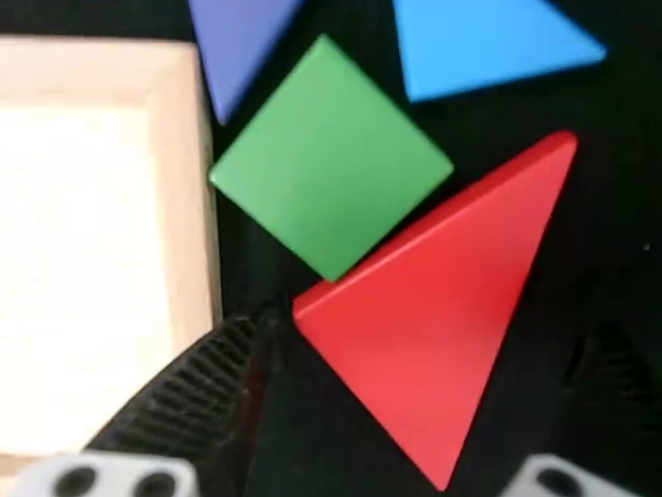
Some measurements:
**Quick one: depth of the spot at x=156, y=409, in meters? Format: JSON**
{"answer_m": 0.089}

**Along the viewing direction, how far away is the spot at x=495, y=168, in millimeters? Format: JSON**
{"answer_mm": 107}

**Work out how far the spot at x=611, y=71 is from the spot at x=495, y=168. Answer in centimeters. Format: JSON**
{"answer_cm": 2.8}

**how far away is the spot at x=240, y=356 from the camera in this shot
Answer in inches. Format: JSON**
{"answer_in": 4.1}

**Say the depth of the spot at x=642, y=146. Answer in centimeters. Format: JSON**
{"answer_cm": 10.3}

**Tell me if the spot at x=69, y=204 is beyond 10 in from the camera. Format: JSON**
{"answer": false}

